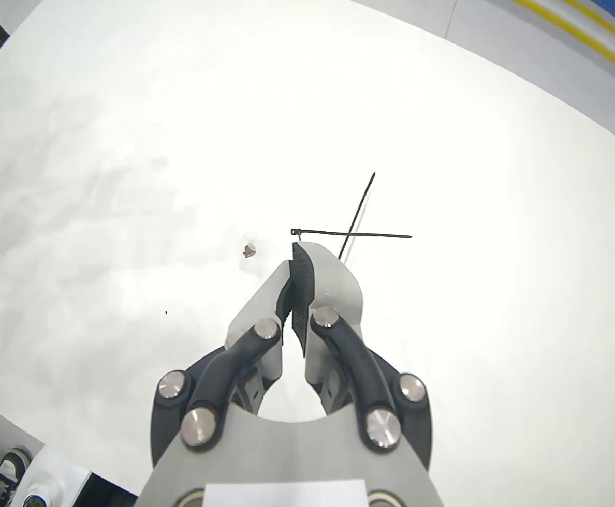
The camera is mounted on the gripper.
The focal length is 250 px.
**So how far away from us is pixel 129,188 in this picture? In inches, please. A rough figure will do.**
10 inches.

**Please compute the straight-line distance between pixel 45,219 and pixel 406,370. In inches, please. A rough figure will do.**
15 inches.

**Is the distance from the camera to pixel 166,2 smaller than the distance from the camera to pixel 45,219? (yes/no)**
No.

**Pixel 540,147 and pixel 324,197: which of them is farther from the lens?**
Pixel 540,147.

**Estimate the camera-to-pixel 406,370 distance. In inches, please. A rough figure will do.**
9 inches.

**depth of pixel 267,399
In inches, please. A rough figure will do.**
9 inches.

